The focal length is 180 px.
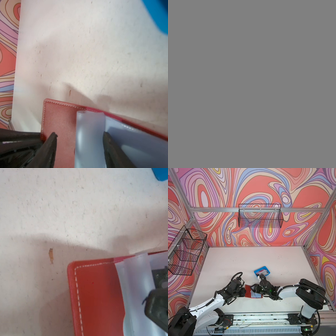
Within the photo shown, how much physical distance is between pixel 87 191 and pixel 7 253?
72 millimetres

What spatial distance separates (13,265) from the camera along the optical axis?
11.1 centimetres

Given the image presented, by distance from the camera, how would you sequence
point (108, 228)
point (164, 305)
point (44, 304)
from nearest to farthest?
point (164, 305), point (44, 304), point (108, 228)

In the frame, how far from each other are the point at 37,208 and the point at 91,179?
49mm

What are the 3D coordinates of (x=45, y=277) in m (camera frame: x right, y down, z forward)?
(-0.026, 0.017, 0.119)

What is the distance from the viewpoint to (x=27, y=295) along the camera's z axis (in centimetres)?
11.3

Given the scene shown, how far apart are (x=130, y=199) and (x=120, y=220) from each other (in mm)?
21

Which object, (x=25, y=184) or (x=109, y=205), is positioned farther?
(x=109, y=205)

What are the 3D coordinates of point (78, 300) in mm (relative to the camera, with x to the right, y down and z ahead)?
(-3, 27, 102)

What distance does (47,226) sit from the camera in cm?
12.3

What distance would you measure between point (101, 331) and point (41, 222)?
3.05 inches

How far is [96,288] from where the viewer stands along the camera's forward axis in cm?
11.3

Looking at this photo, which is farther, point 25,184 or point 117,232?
point 117,232

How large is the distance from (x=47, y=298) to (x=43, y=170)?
8.0 cm

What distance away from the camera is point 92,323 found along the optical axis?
10.7 centimetres

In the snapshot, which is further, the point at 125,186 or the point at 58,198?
the point at 125,186

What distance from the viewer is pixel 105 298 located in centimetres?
11.7

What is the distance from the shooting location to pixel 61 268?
125 millimetres

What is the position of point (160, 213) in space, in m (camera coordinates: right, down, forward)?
(0.074, -0.033, 0.177)

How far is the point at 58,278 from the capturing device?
12.3 centimetres

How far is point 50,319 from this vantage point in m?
0.118

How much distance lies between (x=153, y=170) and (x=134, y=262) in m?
0.100

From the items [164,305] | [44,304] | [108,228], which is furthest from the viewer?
[108,228]
